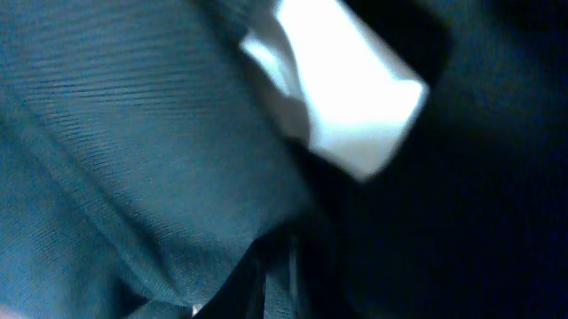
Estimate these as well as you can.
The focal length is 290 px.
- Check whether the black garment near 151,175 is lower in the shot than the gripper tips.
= no
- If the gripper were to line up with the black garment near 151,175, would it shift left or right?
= left
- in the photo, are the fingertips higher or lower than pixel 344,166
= lower
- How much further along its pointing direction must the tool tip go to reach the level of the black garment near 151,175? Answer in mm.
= 14
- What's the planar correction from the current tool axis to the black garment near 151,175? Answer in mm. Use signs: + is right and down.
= [-44, -25]
